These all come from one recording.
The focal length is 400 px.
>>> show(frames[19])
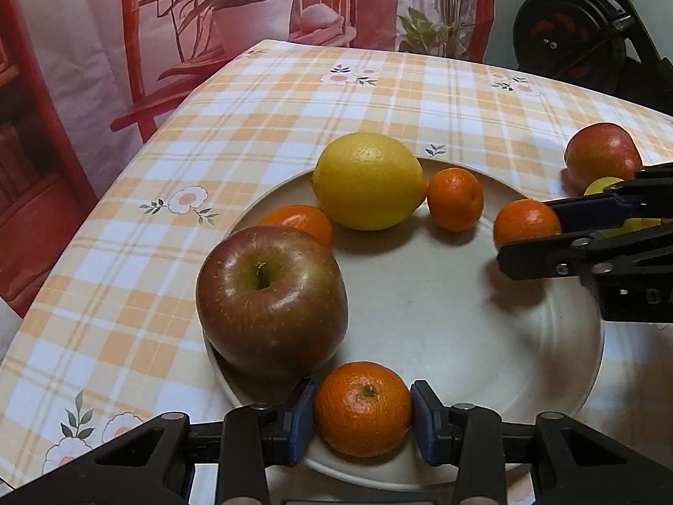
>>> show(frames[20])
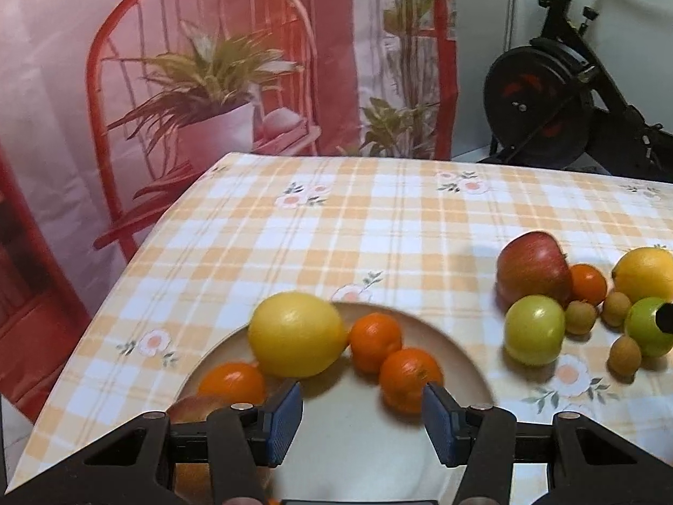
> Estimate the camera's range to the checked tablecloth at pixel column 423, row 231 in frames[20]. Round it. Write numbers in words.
Thirty-nine centimetres.
